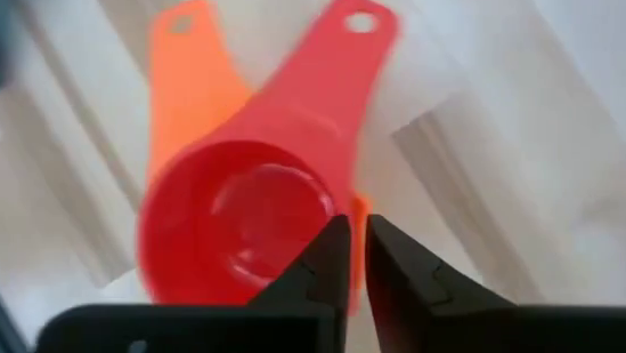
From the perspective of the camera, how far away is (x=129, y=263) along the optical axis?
20.6 cm

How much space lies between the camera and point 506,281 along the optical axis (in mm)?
178

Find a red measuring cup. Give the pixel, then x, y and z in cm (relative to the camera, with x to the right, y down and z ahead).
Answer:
(244, 217), at (-3.1, 1.8, 16.7)

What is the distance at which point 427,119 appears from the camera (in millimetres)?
176

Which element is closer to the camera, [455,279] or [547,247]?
[455,279]

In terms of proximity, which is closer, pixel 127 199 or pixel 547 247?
pixel 547 247

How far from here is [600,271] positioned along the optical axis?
0.171 metres

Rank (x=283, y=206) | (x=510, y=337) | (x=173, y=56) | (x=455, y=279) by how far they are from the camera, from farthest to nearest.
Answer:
(x=173, y=56) > (x=283, y=206) > (x=455, y=279) > (x=510, y=337)

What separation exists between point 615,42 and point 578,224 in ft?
0.275

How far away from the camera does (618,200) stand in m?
0.167

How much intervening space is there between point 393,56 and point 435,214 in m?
0.079

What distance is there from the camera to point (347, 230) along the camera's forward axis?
3.75 inches

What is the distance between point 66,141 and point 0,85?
1.97 inches

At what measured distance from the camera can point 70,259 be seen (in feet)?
0.691

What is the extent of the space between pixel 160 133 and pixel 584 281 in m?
0.223

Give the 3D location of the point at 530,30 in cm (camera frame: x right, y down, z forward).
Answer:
(10.0, -6.7, 16.5)

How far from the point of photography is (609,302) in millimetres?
172

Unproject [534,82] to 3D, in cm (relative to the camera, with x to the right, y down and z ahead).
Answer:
(10.2, -4.3, 16.7)

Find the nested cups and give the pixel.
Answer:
[349, 205]
